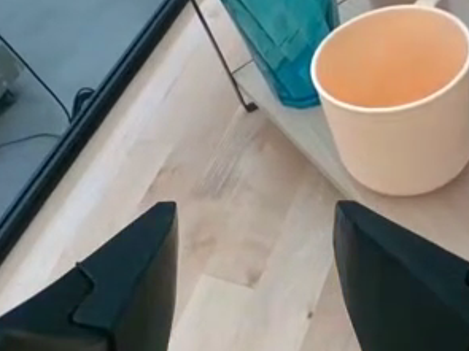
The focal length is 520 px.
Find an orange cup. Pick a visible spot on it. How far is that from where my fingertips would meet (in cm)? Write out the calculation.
Where the fingertips would meet: pixel (258, 228), depth ≈ 11.0 cm
Orange cup: pixel (391, 62), depth ≈ 31.9 cm
Forward = object depth - fingertip depth = 31.9 - 11.0 = 20.9 cm
Right of the fingertips ≈ 10.2 cm
Down from the fingertips ≈ -6.6 cm
Total distance = √(forward² + right² + down²) = √(20.9² + 10.2² + (-6.6)²) = 24.2 cm
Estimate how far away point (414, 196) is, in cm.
31.4
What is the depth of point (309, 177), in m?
0.415
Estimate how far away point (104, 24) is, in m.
2.483
